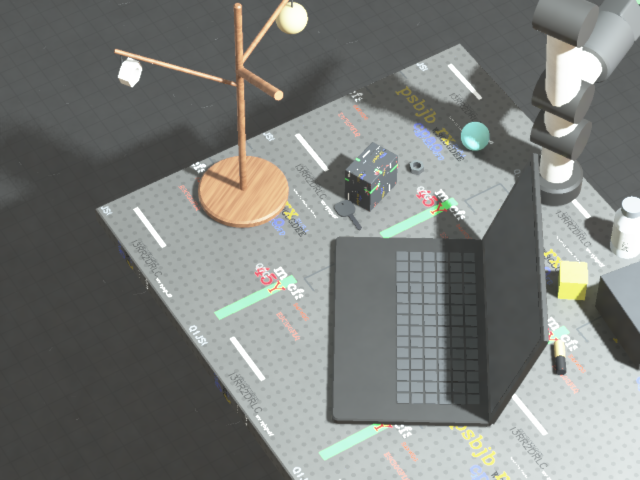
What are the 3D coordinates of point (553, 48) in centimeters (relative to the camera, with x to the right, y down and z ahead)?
(31.2, -25.6, 290.1)

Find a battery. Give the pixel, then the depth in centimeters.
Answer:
(560, 357), 297.2 centimeters

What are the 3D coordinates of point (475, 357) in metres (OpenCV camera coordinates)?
(0.213, 0.161, 2.973)

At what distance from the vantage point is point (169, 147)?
436.2 centimetres

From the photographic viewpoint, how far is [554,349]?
2.987 meters

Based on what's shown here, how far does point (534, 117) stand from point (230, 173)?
1.374m

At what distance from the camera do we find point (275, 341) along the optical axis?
3004mm

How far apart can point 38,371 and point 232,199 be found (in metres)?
0.993

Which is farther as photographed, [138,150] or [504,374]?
[138,150]

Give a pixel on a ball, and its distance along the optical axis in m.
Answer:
(292, 18), 3.063 m

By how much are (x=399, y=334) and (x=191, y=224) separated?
36.1cm

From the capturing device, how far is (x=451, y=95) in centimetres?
330.2

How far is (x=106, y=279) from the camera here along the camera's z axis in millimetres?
4147

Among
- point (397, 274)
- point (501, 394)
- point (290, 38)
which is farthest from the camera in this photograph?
point (290, 38)

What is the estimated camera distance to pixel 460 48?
11.041 ft

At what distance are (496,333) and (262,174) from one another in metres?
0.455

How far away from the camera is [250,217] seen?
123.12 inches

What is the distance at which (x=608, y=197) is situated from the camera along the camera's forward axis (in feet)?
14.063

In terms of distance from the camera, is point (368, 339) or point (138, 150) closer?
point (368, 339)
